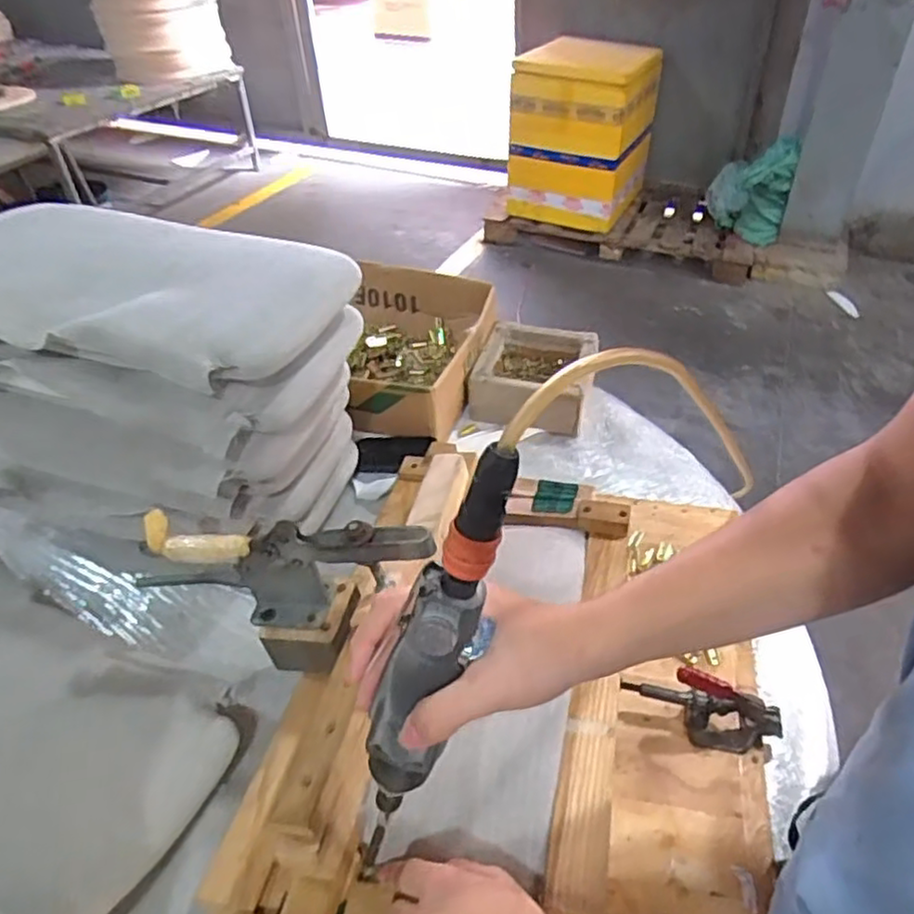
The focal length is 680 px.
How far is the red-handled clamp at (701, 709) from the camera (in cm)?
61.1
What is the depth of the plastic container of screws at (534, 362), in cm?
101.0
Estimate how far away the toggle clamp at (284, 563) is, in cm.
59.0
